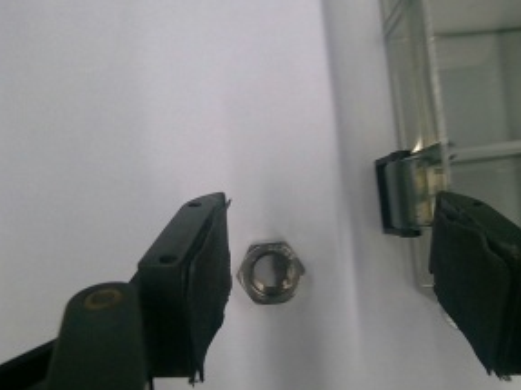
- With the gripper opened to 0.4 inches, will the small metal nut @ <275, 291> fit between the fingers?
A) No
B) Yes
- A
- please estimate depth for the small metal nut @ <275, 291>
A) 5.3 inches
B) 3.0 inches
- A
